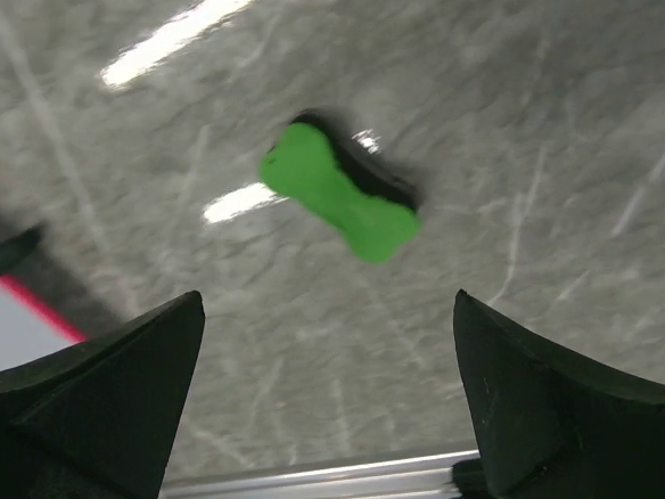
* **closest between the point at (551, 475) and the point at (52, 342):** the point at (551, 475)
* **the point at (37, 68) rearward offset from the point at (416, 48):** 3 cm
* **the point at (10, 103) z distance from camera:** 22 cm
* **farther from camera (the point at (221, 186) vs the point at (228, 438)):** the point at (228, 438)
